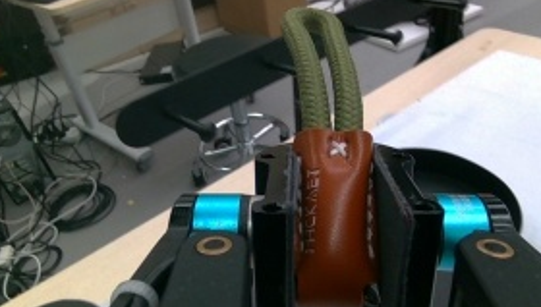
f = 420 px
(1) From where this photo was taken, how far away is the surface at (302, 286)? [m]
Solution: 0.09 m
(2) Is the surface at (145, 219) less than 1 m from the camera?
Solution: no
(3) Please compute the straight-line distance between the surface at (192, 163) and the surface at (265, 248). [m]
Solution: 1.58 m
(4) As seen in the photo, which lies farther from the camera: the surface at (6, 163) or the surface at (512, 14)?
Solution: the surface at (512, 14)
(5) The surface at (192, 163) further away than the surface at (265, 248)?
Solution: yes
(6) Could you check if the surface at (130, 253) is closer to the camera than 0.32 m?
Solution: no
